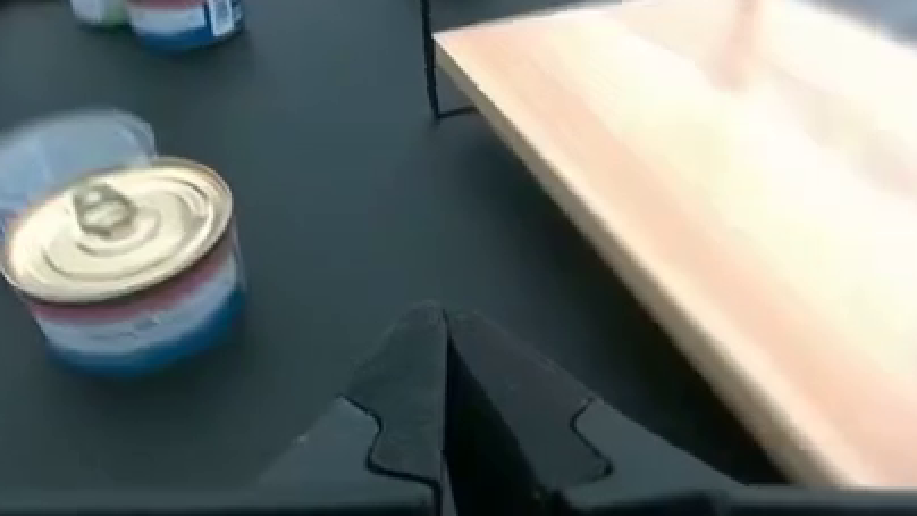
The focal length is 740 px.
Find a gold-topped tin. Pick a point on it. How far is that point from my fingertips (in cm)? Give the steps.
Where the fingertips would meet: at (446, 334), depth ≈ 10.9 cm
Gold-topped tin: at (119, 235), depth ≈ 26.7 cm
Ahead = object depth - fingertip depth = 26.7 - 10.9 = 15.8 cm
Right of the fingertips ≈ -10.3 cm
Down from the fingertips ≈ -0.9 cm
Total distance = sqrt(ahead^2 + right^2 + down^2) = sqrt(15.8^2 + (-10.3)^2 + (-0.9)^2) = 18.9 cm
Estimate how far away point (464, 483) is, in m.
0.083
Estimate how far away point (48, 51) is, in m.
0.540
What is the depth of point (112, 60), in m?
0.514
